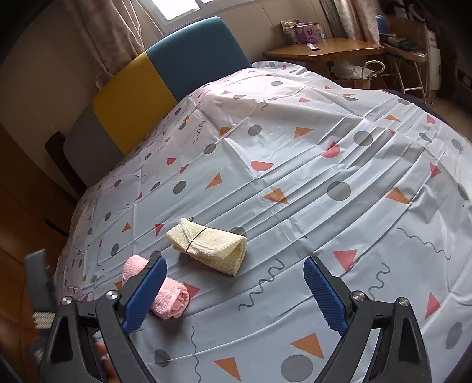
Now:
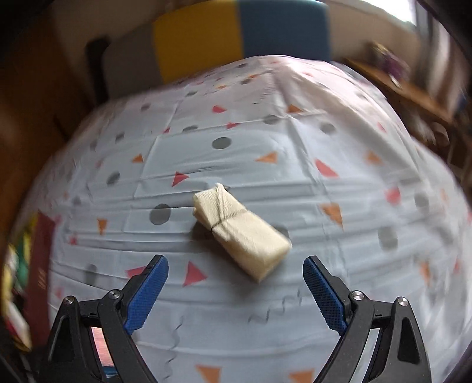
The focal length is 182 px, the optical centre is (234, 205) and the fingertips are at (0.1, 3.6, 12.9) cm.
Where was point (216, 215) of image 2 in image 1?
[186, 240]
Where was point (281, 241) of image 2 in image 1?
[236, 236]
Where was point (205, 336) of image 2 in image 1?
[213, 334]
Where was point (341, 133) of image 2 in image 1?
[267, 127]
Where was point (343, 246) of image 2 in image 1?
[295, 217]
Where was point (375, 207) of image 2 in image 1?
[316, 171]
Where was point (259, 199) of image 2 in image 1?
[216, 216]
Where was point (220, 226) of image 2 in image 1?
[190, 247]
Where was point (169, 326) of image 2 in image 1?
[187, 338]
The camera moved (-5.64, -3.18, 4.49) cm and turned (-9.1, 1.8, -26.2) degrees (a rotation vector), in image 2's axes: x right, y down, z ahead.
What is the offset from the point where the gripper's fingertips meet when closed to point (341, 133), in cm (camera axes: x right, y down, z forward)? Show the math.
Match in image 1: (267, 127)
Lens distortion: too large to triangulate
Estimated depth ~ 24.4 cm
Right of the camera ~ 17.5 cm
Down from the camera ~ -11.9 cm
Offset = (right, down, depth) - fingertips = (17.5, -11.9, 24.4) - (0.1, 3.6, 12.9) = (17.4, -15.5, 11.5) cm
Between the fingers? no
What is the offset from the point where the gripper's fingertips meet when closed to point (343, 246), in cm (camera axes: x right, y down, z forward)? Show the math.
Match in image 1: (295, 217)
Lens distortion: too large to triangulate
Estimated depth ~ 16.3 cm
Right of the camera ~ 11.5 cm
Down from the camera ~ 4.4 cm
Offset = (right, down, depth) - fingertips = (11.5, 4.4, 16.3) - (0.1, 3.6, 12.9) = (11.4, 0.8, 3.4) cm
Between the fingers? no
